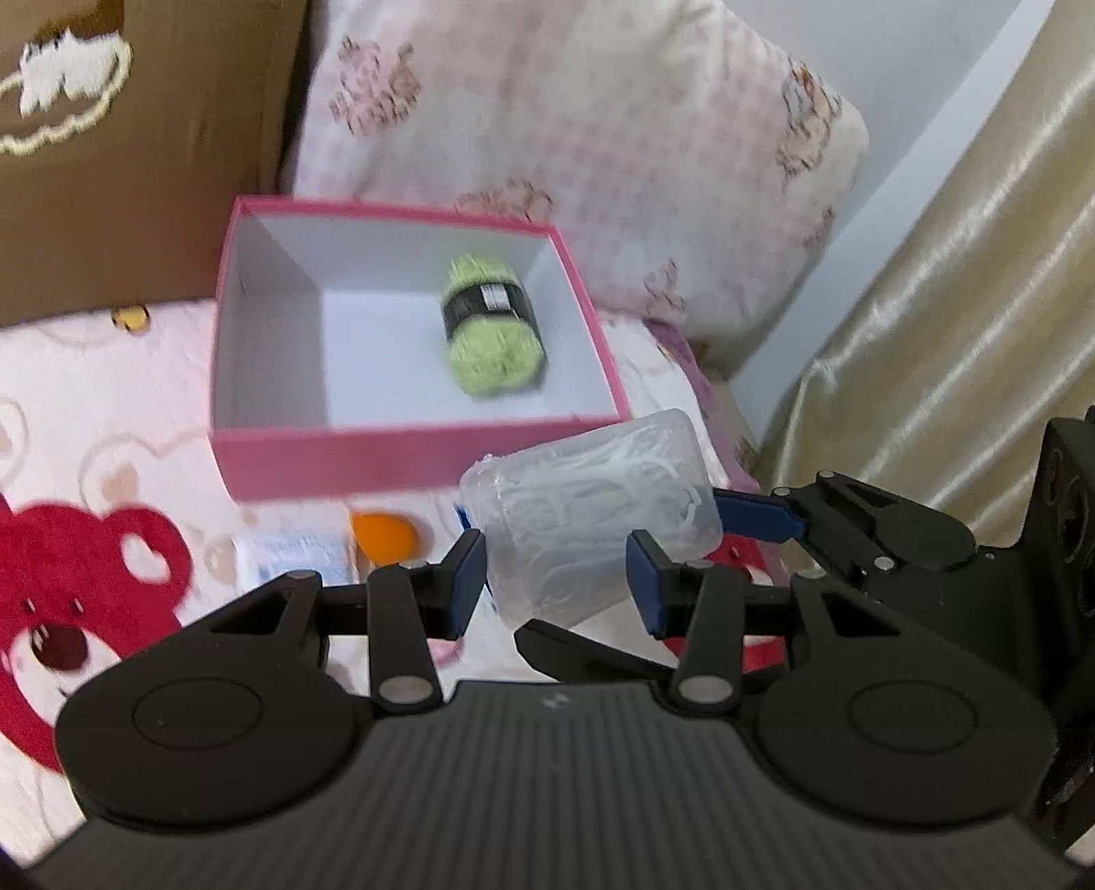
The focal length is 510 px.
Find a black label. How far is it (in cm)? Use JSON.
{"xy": [480, 301], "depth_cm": 41.0}
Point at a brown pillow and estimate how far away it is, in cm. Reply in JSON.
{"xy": [150, 211], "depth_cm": 26.7}
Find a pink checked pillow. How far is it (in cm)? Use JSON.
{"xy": [690, 159], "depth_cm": 42.9}
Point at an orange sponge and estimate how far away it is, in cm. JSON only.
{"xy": [385, 539], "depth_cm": 32.5}
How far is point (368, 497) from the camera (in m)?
0.362
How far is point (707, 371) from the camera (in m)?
1.043
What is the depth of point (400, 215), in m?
0.377
